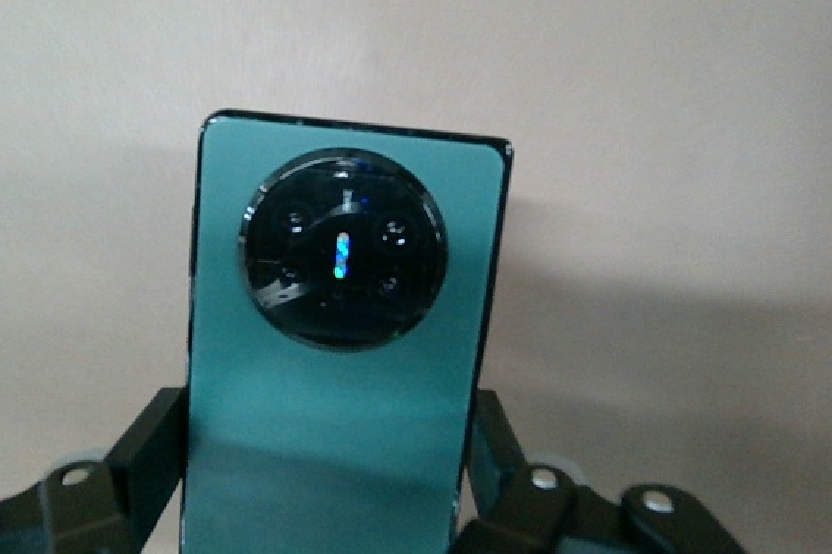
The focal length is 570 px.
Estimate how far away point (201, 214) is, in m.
0.134
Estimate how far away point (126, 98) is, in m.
0.218
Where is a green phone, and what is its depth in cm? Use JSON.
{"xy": [344, 336], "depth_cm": 13.3}
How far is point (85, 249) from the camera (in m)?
0.222
